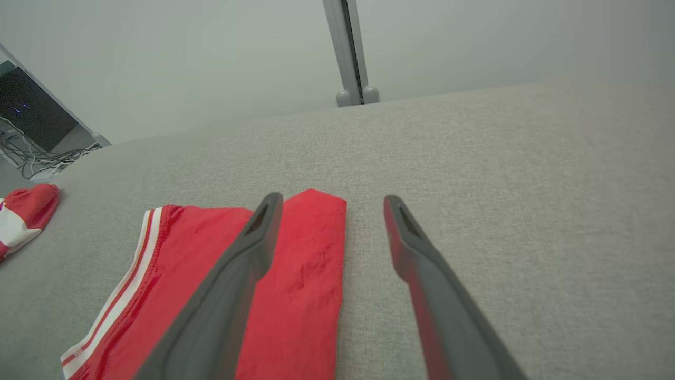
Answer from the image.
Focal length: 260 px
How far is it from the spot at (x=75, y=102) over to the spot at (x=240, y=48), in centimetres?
They're about 69.4 cm apart.

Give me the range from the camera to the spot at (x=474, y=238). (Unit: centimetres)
Looks like 20.4 cm.

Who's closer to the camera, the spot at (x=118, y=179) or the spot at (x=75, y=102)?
That's the spot at (x=118, y=179).

